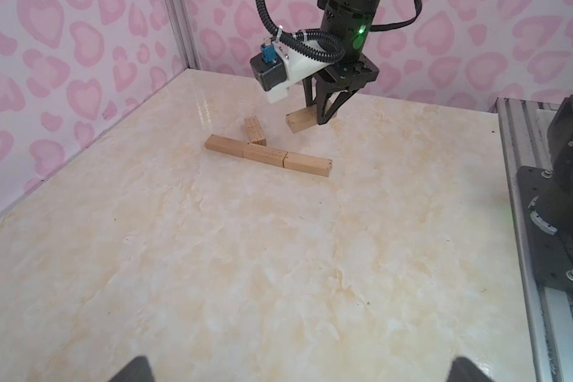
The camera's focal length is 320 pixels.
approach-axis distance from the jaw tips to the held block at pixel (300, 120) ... 40.0 cm
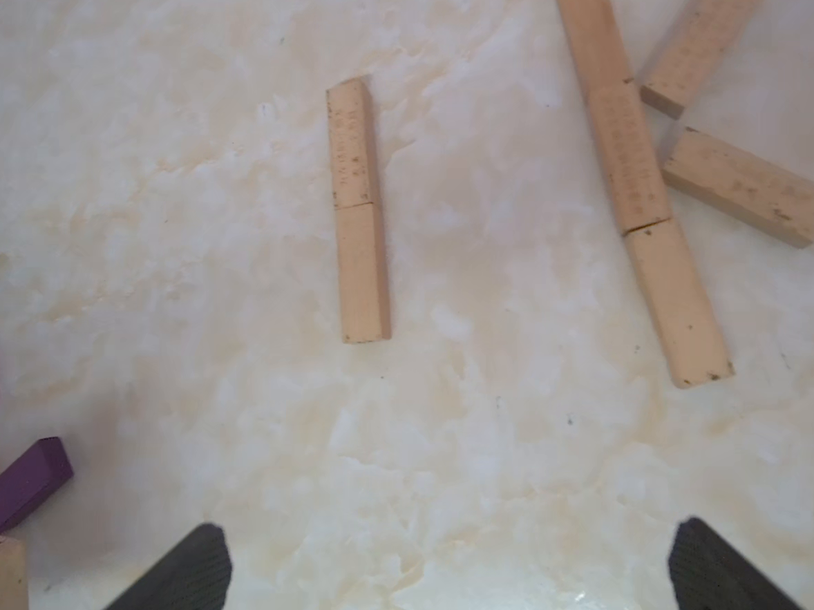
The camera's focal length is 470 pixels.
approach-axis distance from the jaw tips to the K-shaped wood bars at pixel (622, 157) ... 18.4 cm
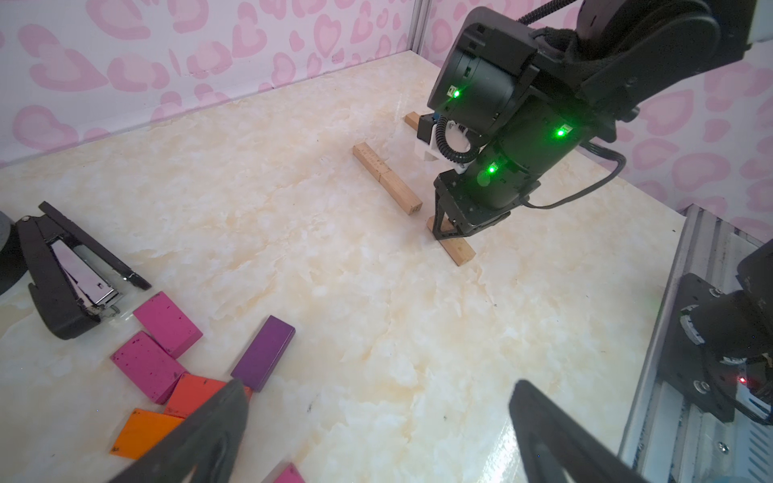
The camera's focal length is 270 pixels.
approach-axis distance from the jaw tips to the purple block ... 12.3 cm
